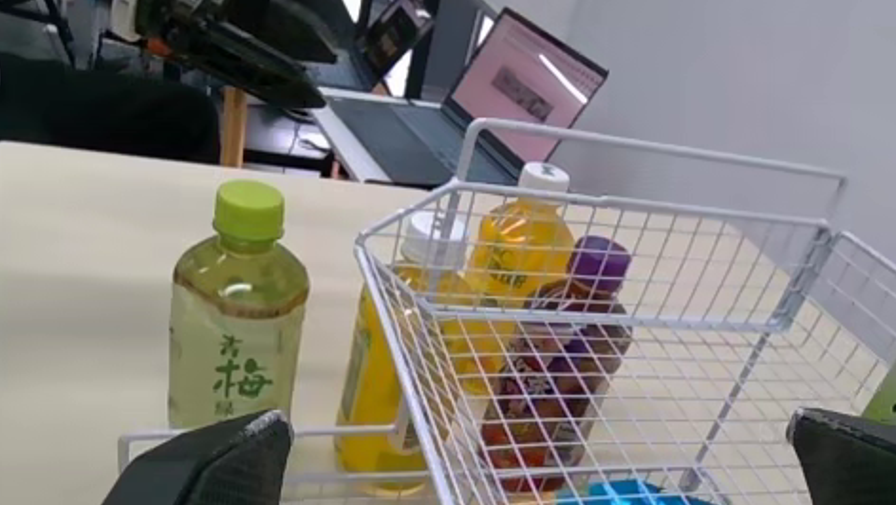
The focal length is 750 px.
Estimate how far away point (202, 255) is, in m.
0.323
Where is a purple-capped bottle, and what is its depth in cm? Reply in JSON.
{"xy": [551, 384], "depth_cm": 35.2}
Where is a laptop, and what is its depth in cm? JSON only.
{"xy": [521, 76], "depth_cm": 120.7}
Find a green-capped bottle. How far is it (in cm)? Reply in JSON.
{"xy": [240, 283], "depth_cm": 32.0}
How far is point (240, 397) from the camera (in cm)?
34.7
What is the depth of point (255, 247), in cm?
32.0
